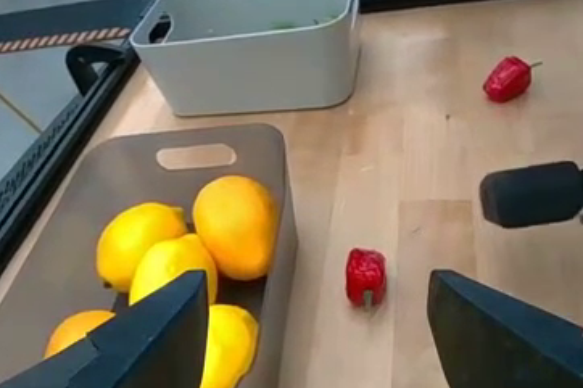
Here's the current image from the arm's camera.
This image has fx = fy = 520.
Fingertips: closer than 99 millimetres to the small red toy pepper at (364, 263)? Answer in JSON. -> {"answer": false}
